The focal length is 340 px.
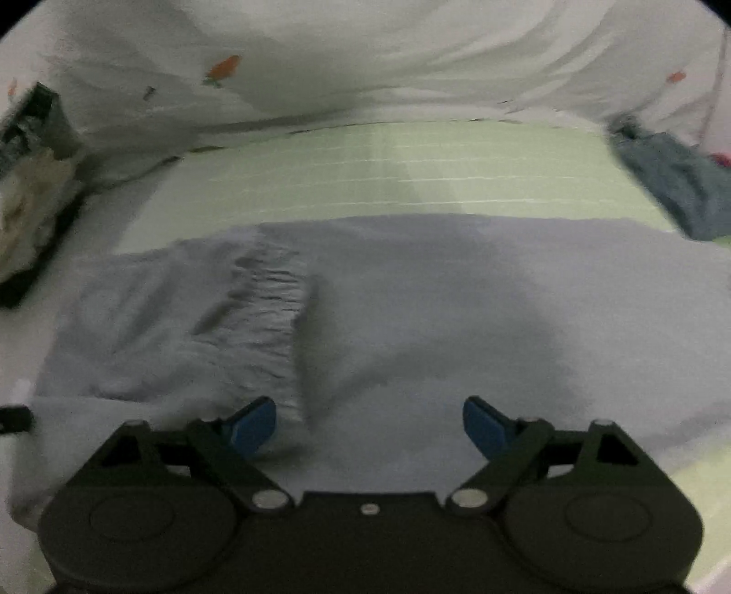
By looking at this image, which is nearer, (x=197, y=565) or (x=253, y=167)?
(x=197, y=565)

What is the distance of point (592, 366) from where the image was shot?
19.4 centimetres

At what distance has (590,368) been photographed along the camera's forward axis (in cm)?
19.3

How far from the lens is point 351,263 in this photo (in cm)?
26.2

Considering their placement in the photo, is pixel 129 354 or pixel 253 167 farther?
pixel 253 167

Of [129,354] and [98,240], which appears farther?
[98,240]

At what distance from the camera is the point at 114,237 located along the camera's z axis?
0.327m

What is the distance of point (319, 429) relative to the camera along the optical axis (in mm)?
182

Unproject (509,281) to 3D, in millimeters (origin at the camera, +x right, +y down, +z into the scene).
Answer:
(104, -27, 245)

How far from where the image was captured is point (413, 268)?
256mm

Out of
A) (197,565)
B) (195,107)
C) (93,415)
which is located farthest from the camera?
(195,107)

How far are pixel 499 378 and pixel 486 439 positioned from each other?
9.7 cm

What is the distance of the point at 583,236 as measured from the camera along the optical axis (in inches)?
10.92

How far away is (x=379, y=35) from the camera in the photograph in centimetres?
33.9

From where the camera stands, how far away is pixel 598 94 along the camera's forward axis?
414 millimetres

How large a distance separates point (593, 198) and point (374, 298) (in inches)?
11.67

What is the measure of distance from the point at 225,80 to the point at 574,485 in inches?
21.13

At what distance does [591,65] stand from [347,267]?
560mm

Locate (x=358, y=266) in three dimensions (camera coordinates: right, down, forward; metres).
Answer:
(-0.011, -0.039, 0.260)

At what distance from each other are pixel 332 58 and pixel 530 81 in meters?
0.314

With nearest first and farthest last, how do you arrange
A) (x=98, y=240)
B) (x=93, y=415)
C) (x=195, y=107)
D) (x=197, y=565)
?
(x=197, y=565)
(x=93, y=415)
(x=98, y=240)
(x=195, y=107)

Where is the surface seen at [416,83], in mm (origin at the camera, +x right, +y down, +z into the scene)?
(65, -346, 416)

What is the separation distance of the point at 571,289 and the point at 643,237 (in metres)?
0.157
